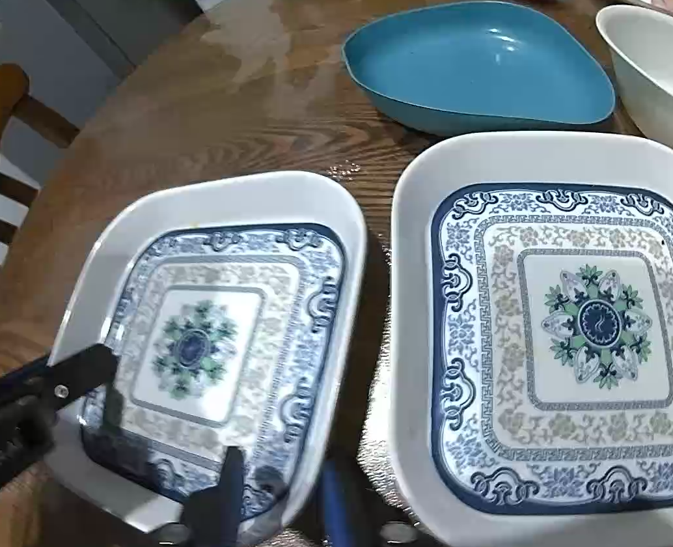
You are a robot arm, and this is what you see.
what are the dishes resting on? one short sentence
They're on a brown wooden table with a rounded edge.
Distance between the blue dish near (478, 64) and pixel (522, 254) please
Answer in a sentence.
The blue dish near (478, 64) and pixel (522, 254) are 13.0cm apart.
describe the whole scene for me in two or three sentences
Two white, rounded-square trays with blue patterned centers and floral medallions sit side by side on a wooden table. Behind them are a teal-blue dish and, at the right edge, part of a white bowl. Dark gripper parts show at the left and bottom of the view, and part of a wooden chair is visible at the left.
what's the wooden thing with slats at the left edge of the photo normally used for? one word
Sitting
